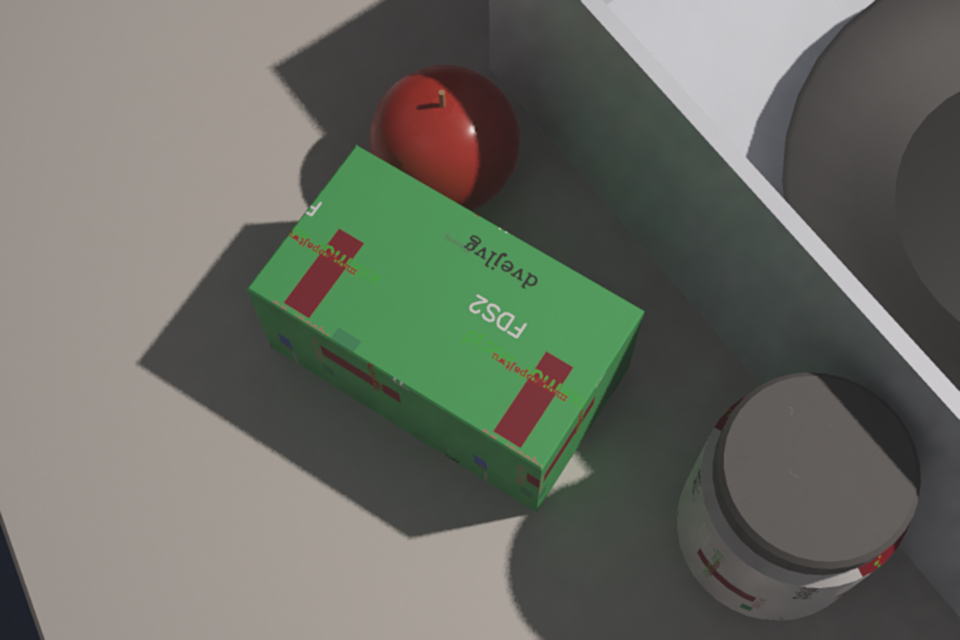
<question>Estimate depth: the jar at column 798, row 496. Reply in plain English.</question>
<answer>That's 46.4 centimetres.</answer>
<question>What depth does the camera see pixel column 396, row 397 at? Reply in plain English.</question>
<answer>About 53.2 centimetres.</answer>
<question>What's the distance to pixel column 790, row 621 from the camera position? Reply in plain English.</question>
<answer>I'd estimate 54.2 centimetres.</answer>
<question>Can you estimate how far the jar at column 798, row 496 is from the box at column 446, row 325? Reply in plain English.</question>
<answer>About 14.4 centimetres.</answer>
<question>Is the distance from the camera to the box at column 446, row 325 smaller than the distance from the camera to pixel column 615, row 277? (Y/N)</question>
<answer>Y.</answer>
<question>Find the depth of pixel column 29, row 338. Reply in plain English.</question>
<answer>58.9 centimetres from the camera.</answer>
<question>Find the depth of pixel column 593, row 265. Reply in plain English.</question>
<answer>I'd say 59.9 centimetres.</answer>
